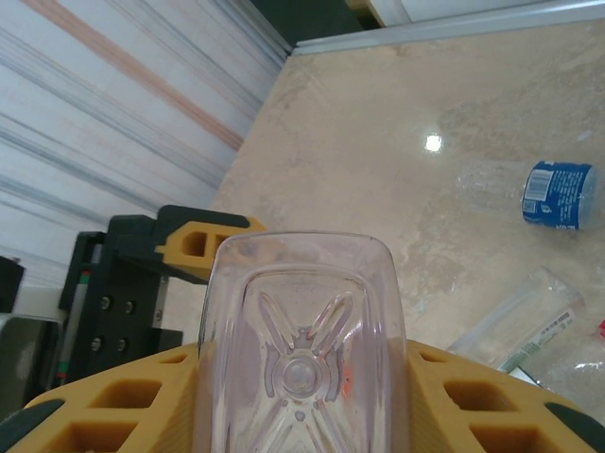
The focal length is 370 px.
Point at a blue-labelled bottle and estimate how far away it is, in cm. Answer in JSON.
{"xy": [558, 193], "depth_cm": 33.8}
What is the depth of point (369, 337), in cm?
8.2
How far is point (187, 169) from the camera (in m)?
0.843
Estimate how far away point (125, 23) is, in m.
0.691
